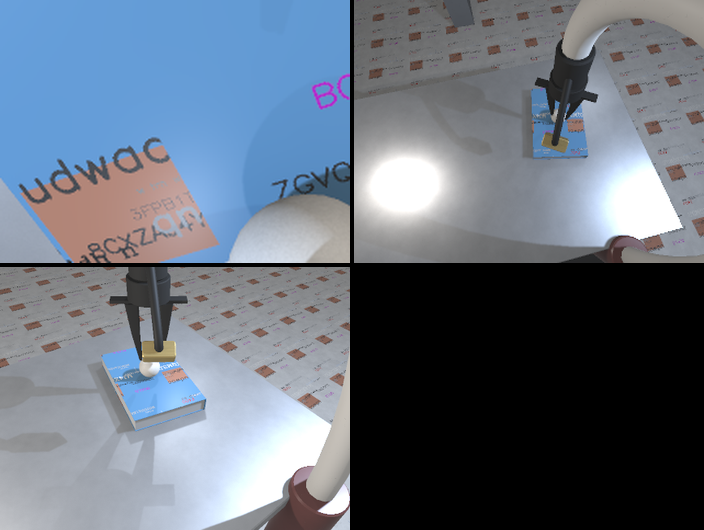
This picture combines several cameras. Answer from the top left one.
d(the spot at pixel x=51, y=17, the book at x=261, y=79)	0.052 metres.
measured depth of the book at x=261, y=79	0.141 metres.
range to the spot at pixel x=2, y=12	0.141 metres.
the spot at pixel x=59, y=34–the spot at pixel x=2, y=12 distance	0.013 metres.
